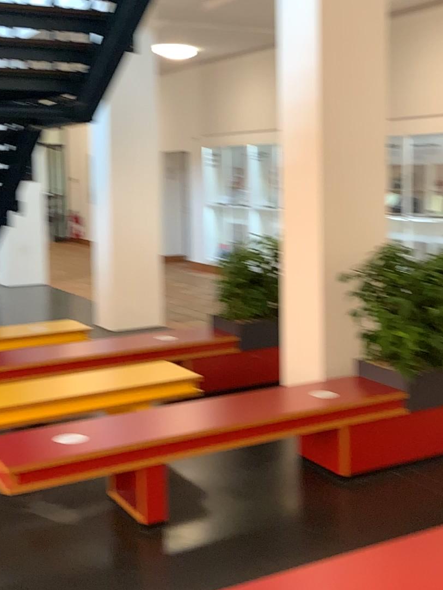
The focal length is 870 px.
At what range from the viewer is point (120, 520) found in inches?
176

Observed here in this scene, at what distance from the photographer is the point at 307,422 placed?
15.1 feet

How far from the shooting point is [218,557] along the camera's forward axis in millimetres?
3995

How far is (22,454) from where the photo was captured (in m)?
4.23

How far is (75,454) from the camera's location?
13.8 ft

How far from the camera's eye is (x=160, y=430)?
4.47 m

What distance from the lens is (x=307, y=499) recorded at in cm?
470
